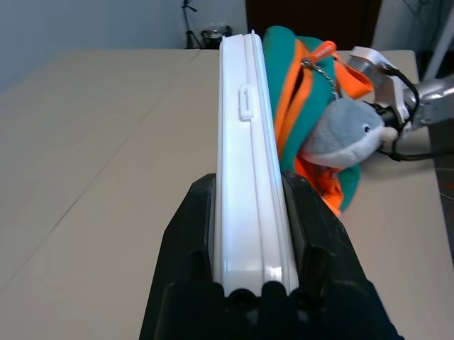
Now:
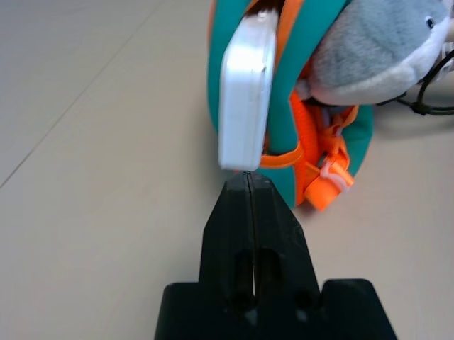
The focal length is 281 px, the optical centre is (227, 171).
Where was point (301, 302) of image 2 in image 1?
on the gripper
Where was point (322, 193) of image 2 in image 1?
hidden
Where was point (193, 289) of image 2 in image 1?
on the gripper
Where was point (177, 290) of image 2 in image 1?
on the gripper
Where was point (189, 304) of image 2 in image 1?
on the gripper
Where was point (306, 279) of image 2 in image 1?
on the gripper
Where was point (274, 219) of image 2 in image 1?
on the gripper
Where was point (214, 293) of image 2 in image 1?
on the gripper
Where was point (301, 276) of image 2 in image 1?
on the gripper
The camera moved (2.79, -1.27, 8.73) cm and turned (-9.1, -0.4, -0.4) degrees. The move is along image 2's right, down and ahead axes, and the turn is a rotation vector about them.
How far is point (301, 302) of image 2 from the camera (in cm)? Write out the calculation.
Same point in image 1: it moves with the camera, so can't triangulate
Depth ≈ 6.5 cm
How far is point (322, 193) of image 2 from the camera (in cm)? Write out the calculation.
Same point in image 1: hidden, so can't triangulate
Depth ≈ 26.3 cm
